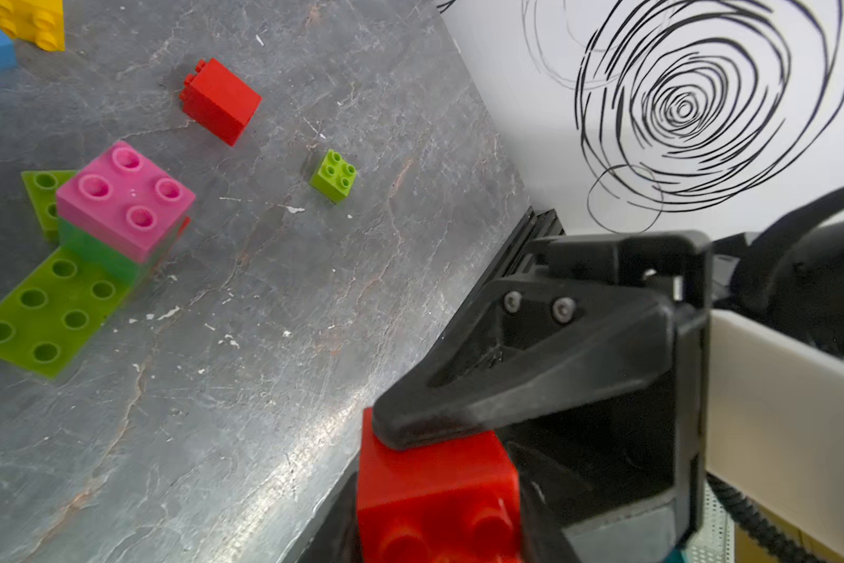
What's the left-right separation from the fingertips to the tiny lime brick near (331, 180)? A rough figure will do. For the tiny lime brick near (331, 180): 4in left.
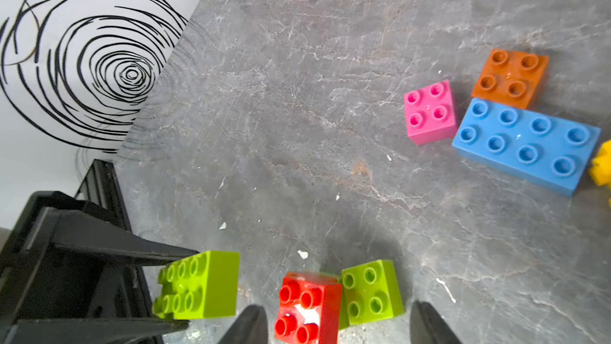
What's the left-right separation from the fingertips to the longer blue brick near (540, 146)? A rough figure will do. For the longer blue brick near (540, 146): 4in right.
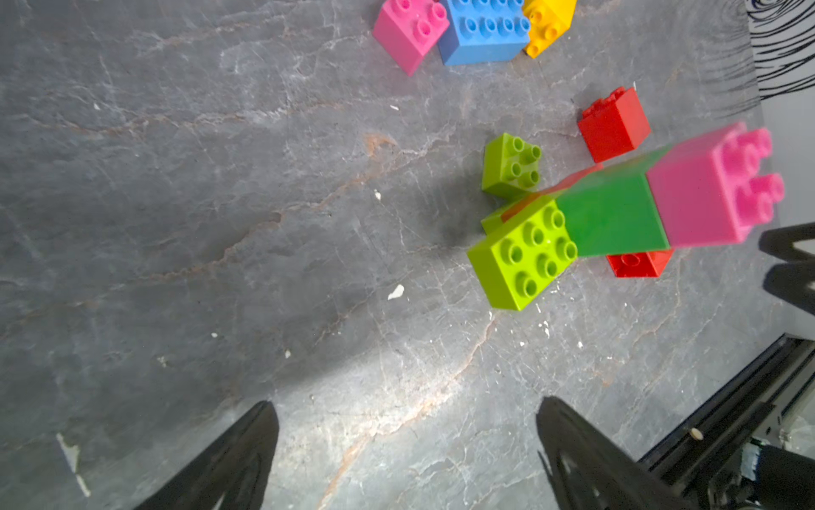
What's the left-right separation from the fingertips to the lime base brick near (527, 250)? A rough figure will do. For the lime base brick near (527, 250): 2in right.
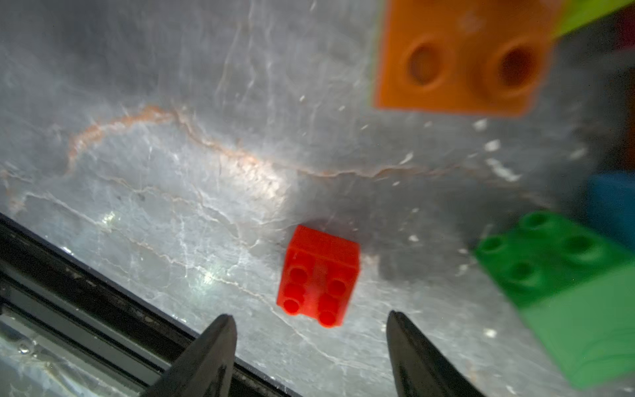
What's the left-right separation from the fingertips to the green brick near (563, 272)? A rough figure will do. For the green brick near (563, 272): 3in right.
